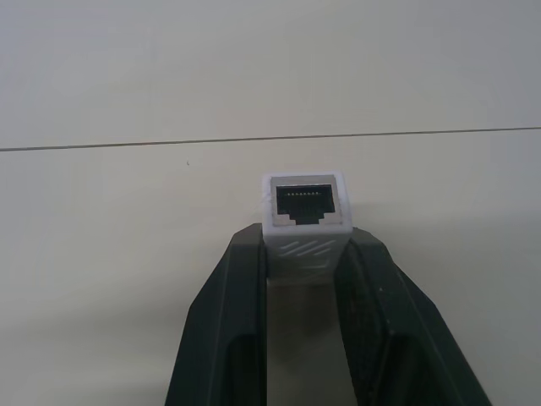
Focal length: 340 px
Relative to the camera, the white coupler at 306,211 sits at a depth of 79mm.
From the viewpoint of this photo, the point at 335,243 is 79mm away.
The real-world distance between the white coupler at 306,211 and the point at 377,257 is approximately 19mm.
The point at 326,184 has a depth from the camera of 82mm.
Relative to the camera, the point at 379,144 sits at a depth of 129mm.
In camera coordinates, the point at 259,137 has a depth of 131mm.
In camera coordinates, the point at 255,287 has a depth of 65mm.
